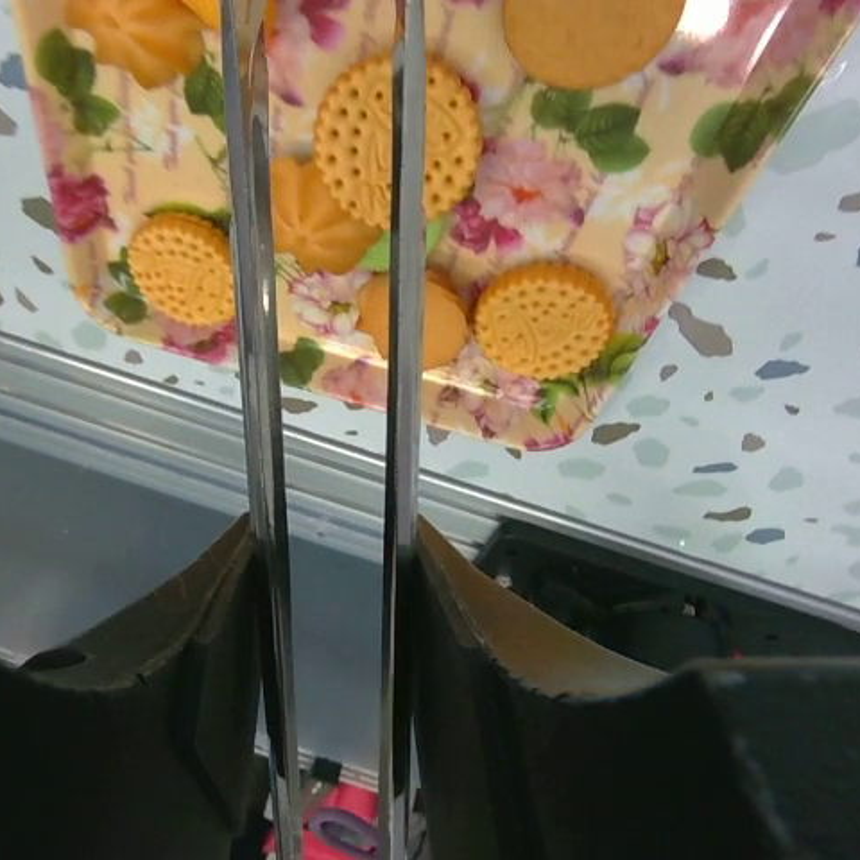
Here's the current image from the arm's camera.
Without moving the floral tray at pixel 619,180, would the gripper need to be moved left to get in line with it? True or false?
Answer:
false
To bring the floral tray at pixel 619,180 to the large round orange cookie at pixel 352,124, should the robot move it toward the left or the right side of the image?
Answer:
left
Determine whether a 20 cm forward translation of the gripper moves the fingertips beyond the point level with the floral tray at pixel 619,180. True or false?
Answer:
true
